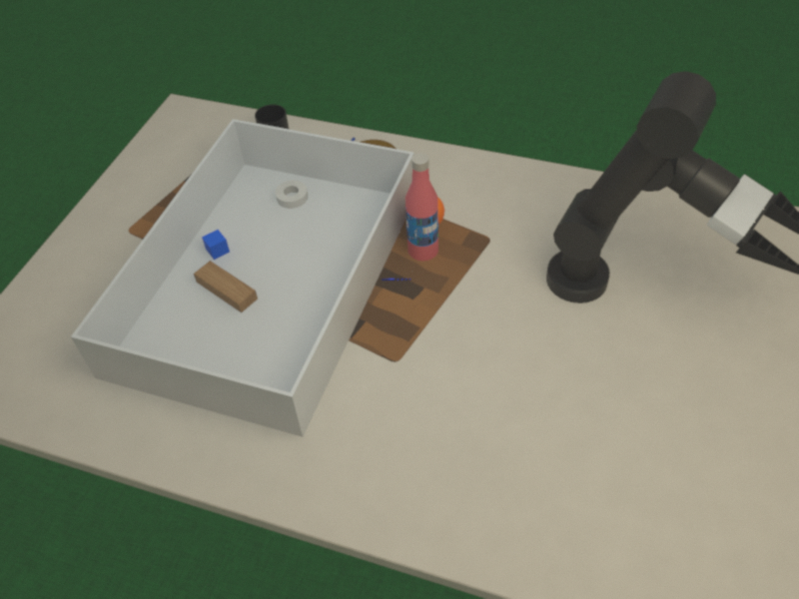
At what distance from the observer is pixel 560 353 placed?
141.9 cm

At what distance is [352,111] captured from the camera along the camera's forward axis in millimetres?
3374

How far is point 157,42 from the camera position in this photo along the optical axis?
12.407 feet

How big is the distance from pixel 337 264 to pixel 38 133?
235.3 cm

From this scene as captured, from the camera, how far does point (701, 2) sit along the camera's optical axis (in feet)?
12.431

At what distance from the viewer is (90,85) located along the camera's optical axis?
3582mm

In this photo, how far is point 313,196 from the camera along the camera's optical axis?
1.705 meters

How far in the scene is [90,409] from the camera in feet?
4.555

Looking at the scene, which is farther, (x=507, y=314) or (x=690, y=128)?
(x=507, y=314)

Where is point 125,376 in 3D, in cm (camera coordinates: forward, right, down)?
(138.3, -46.8, 13.2)

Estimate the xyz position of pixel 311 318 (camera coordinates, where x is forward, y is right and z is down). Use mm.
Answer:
(1490, -162, 36)

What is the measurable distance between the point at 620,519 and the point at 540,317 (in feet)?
1.309

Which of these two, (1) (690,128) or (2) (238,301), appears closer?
(1) (690,128)

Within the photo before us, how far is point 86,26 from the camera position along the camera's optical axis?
390.1cm

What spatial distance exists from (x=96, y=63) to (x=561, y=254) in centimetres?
291.9

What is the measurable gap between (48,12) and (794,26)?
11.570 ft

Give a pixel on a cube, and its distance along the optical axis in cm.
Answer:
(216, 244), 157.6 cm

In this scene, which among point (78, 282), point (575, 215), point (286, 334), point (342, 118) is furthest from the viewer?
point (342, 118)
